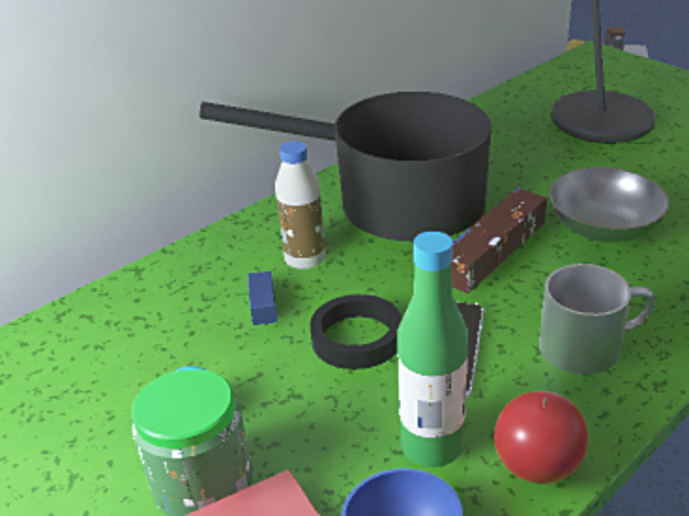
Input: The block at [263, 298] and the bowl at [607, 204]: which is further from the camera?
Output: bowl
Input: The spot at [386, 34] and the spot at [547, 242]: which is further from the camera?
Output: spot at [386, 34]
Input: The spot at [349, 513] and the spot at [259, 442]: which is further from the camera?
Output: spot at [259, 442]
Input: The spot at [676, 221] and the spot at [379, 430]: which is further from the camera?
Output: spot at [676, 221]
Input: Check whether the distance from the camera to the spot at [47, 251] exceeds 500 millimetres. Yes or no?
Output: yes
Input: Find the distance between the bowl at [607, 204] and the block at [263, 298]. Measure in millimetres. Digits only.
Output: 482
